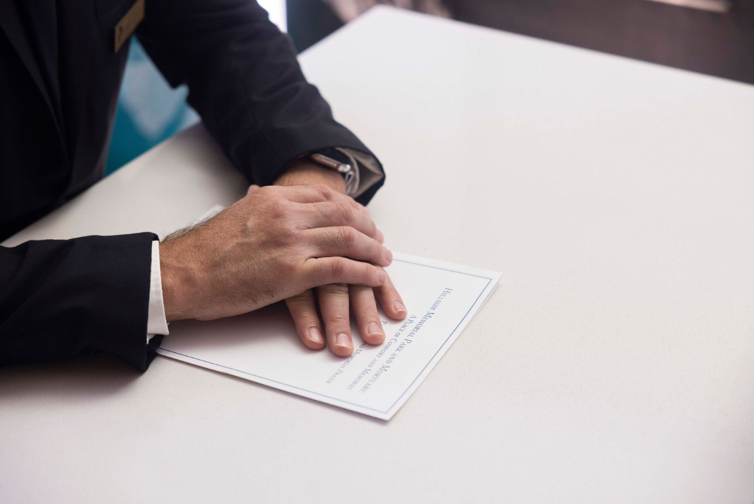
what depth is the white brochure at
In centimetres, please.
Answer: Approximately 69 centimetres.
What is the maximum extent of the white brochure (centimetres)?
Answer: Around 25 centimetres long.
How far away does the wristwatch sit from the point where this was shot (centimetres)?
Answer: That's 90 centimetres.
